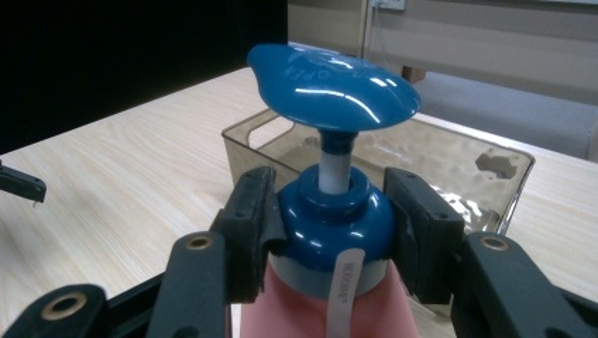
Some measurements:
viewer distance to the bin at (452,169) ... 332 mm.
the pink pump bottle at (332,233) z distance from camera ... 70 mm.
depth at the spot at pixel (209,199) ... 351 mm.
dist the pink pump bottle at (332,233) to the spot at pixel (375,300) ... 23 mm.
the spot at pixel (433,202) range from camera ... 72 mm.
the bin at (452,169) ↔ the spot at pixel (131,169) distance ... 392 mm.
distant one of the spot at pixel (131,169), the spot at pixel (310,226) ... The spot at pixel (131,169).
